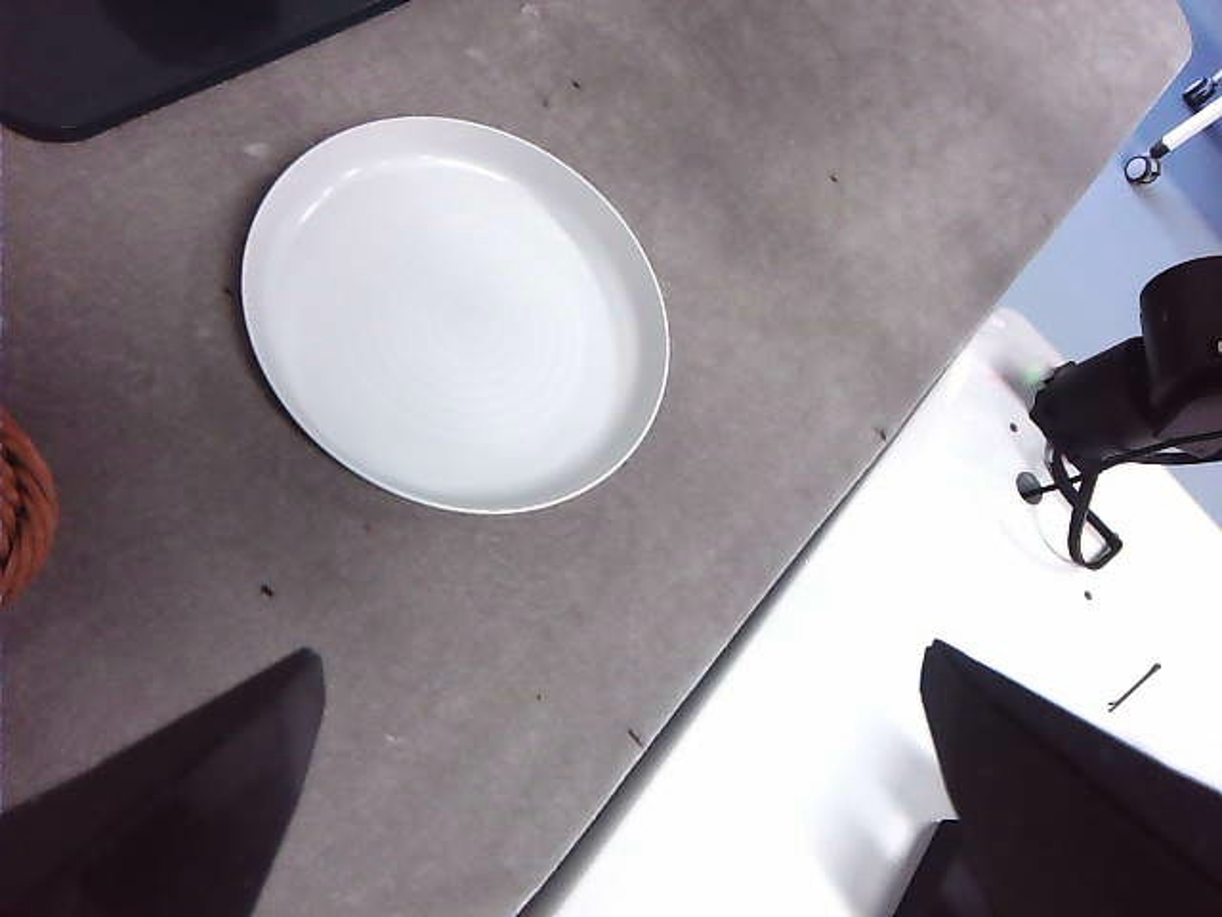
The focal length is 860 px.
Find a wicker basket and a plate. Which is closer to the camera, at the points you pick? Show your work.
Wicker basket: pixel (27, 488), depth: about 25.2 cm
Plate: pixel (455, 314), depth: about 39.0 cm
Depths: 25.2 < 39.0
Answer: wicker basket
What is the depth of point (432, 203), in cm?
40.1
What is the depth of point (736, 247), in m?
0.478
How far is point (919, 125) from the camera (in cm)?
57.9
